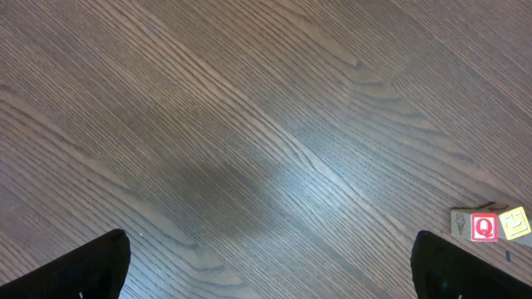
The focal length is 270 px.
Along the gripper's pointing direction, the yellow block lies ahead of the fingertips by 16 centimetres.
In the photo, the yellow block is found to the right of the gripper.
